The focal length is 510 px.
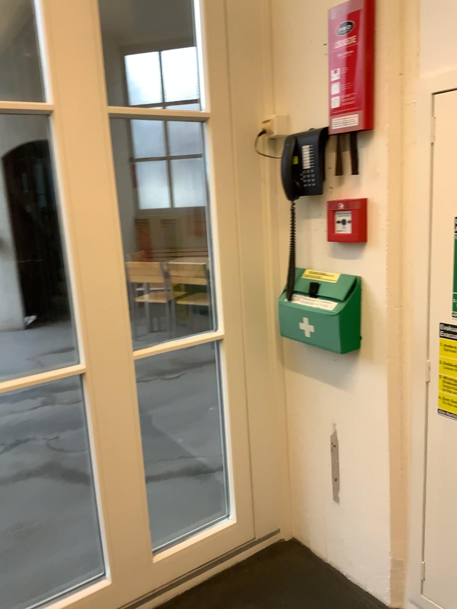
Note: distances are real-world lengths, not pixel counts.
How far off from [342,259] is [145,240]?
150cm

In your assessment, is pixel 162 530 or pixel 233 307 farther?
pixel 162 530

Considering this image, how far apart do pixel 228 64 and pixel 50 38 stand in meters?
0.60

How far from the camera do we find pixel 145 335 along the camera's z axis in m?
3.00

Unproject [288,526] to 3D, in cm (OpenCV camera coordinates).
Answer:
(25, 96, 213)

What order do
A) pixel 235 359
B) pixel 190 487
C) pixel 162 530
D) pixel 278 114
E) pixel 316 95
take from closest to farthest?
pixel 316 95
pixel 278 114
pixel 235 359
pixel 162 530
pixel 190 487

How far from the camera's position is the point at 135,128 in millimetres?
2879

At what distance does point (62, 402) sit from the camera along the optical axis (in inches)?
149

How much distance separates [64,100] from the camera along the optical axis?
1454mm

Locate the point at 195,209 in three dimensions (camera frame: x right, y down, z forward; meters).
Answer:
(-0.15, -0.40, 2.30)

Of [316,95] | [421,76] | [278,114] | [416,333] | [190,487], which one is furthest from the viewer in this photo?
[190,487]

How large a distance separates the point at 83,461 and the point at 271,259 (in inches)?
68.4

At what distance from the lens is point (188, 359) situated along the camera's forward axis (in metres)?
2.53

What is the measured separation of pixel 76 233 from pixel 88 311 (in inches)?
9.7

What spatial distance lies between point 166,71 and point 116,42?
79 centimetres

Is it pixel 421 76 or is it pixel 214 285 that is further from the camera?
pixel 214 285

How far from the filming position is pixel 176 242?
9.12 feet

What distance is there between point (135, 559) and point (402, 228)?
1.44m

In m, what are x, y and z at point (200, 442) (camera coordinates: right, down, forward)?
(-0.16, 0.82, 2.87)

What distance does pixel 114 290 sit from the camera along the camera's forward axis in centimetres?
164

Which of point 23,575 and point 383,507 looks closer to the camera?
point 383,507

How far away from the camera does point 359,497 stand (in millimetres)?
1796

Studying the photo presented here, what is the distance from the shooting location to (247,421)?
2033 millimetres
